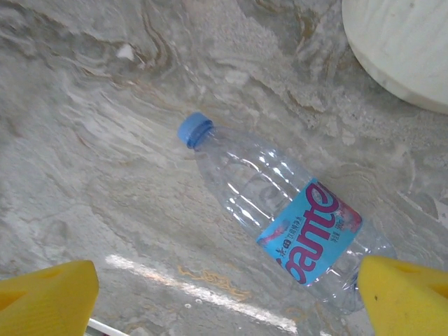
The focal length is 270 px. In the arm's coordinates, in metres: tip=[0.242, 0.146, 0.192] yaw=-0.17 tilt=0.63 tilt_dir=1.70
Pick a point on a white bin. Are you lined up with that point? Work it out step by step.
White bin: pixel (406, 42)
Where the gripper would land if it went straight down: (259, 238)
Offset right in the image ≈ 0.107 m
Offset up in the image ≈ 0.130 m
Image right, in the arm's axes = (cos(yaw), sin(yaw)) = (cos(-0.17), sin(-0.17)) = (0.986, -0.169)
Image up, in the arm's axes = (-sin(yaw), cos(yaw)) = (0.169, 0.986)
Move = offset right × image right + offset up × image up = 0.107 × (0.986, -0.169) + 0.130 × (0.169, 0.986) = (0.127, 0.110) m
Goal = tip + move = (0.242, 0.146) + (0.127, 0.110) = (0.369, 0.256) m
Distance to move = √(0.127² + 0.110²) = 0.168 m
Lined up (within 0.02 m)? 0.168 ≥ 0.02, so no
